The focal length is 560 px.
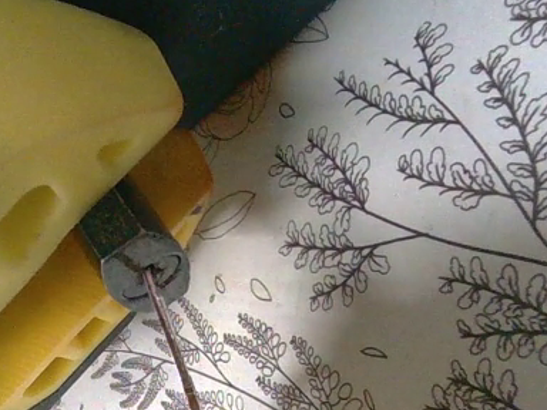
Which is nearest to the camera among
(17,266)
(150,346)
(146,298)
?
(17,266)

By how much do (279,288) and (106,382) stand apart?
76 millimetres

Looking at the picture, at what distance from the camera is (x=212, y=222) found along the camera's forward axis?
0.421 ft

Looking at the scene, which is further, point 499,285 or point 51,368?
point 51,368

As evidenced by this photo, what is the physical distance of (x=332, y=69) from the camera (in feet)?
0.355

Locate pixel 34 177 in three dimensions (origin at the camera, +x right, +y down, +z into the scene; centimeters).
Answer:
(-2.9, -0.3, 6.5)

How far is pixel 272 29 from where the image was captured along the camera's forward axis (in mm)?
109

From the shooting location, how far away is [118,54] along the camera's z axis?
83 millimetres

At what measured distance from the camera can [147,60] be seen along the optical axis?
0.292 feet

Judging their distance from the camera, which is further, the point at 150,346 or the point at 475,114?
the point at 150,346

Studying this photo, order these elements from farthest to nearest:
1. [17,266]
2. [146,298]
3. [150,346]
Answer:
[150,346], [146,298], [17,266]

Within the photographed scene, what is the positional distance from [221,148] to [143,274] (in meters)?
0.043

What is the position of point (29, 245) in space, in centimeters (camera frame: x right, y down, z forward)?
(-3.4, 0.6, 7.4)

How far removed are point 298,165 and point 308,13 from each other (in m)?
0.028

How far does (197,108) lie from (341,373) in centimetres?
6.4

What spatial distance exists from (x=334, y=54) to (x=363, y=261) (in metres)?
0.039

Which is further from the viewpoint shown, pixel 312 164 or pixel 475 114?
pixel 312 164

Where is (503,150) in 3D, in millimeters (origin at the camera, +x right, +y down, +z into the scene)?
(32, -8, 83)

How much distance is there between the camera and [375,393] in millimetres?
92

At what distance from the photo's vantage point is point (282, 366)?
0.352 ft

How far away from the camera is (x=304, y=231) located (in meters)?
0.108

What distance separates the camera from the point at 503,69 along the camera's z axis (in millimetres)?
85
